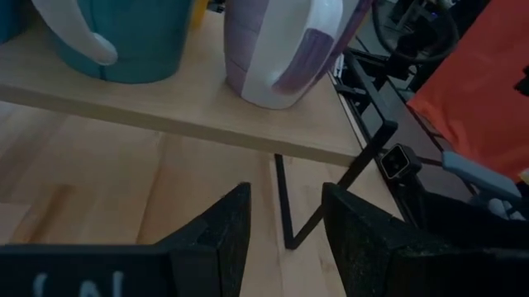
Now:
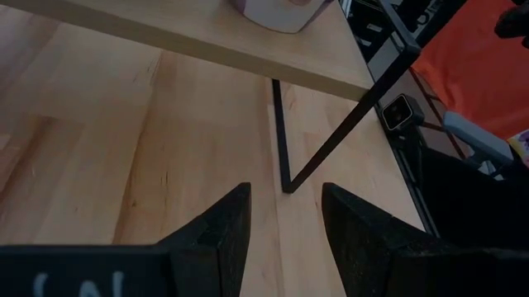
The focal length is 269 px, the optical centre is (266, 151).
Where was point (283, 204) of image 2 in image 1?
[287, 260]
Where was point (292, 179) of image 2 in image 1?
[294, 236]
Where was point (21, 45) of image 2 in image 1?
[46, 120]
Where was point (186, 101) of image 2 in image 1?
[192, 162]
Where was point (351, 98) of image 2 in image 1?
[341, 164]
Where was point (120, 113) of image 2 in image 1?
[130, 177]
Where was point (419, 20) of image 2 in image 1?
[410, 69]
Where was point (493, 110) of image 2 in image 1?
[499, 146]
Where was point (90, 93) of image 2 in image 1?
[104, 160]
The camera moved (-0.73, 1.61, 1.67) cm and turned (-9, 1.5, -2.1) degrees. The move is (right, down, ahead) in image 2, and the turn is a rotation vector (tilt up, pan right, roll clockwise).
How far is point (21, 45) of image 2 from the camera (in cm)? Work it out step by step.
In image 1: (46, 120)
Lens distortion: small
Corrected for the turn = (46, 120) rotated by (9, -1.5, 2.1) degrees = (28, 66)
Parallax in y = 66 - 45 = 21 px
Pixels from centre = 66 - 151 = -85 px
Depth = (focal length · move down - pixels from centre · move ahead) / parallax = (269 · 1.61 - (-85) · 1.67) / 21 = (433.09 - (-141.95)) / 21 = 575.04 / 21 = 27.4 cm
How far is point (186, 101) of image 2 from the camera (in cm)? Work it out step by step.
In image 1: (192, 162)
Lens distortion: small
Corrected for the turn = (192, 162) rotated by (9, -1.5, 2.1) degrees = (184, 117)
Parallax in y = 117 - 101 = 16 px
Pixels from centre = 117 - 151 = -34 px
Depth = (focal length · move down - pixels from centre · move ahead) / parallax = (269 · 1.61 - (-34) · 1.67) / 16 = (433.09 - (-56.78)) / 16 = 489.87 / 16 = 30.6 cm
